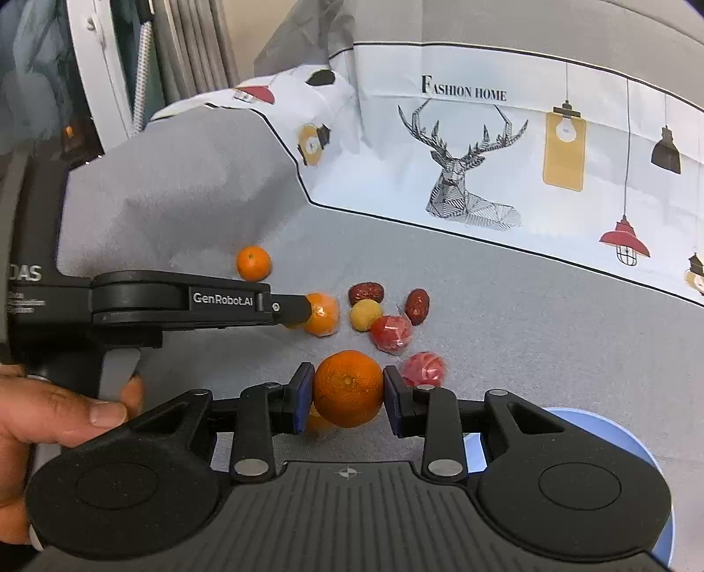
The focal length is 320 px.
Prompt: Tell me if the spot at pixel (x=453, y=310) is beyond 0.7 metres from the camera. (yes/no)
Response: no

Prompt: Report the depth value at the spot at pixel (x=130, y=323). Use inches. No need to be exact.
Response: approx. 4 inches

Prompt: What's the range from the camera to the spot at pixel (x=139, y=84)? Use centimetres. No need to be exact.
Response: approx. 47 centimetres

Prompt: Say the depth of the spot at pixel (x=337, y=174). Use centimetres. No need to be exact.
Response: approx. 47 centimetres

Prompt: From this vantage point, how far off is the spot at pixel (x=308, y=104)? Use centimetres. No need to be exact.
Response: approx. 41 centimetres

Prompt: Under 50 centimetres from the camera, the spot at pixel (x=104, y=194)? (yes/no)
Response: yes

